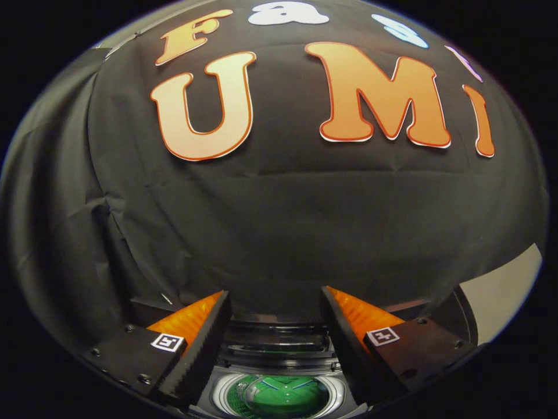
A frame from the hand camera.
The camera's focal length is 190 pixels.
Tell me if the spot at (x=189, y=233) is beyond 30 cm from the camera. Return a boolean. true
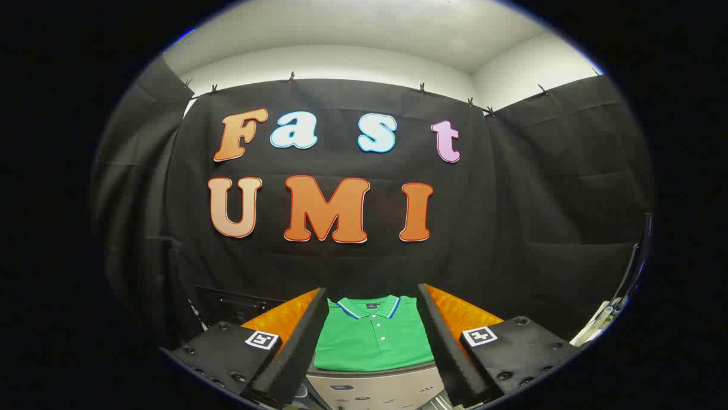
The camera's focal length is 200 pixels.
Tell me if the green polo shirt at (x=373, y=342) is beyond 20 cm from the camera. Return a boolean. true
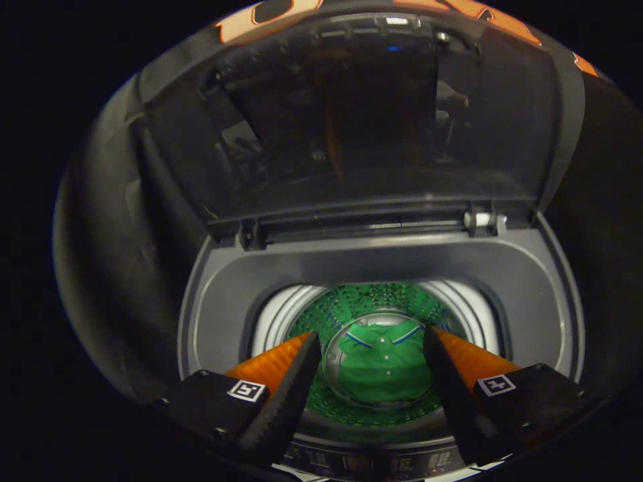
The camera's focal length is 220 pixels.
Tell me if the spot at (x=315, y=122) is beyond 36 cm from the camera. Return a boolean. false
